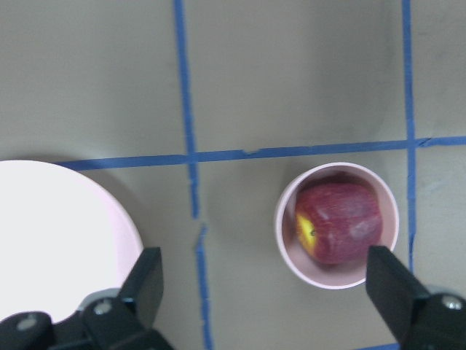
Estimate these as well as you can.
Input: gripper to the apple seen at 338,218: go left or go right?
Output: right
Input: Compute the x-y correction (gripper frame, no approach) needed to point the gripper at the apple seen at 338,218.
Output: 74 mm to the right; 30 mm down
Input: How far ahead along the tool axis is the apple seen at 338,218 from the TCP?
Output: approximately 141 mm
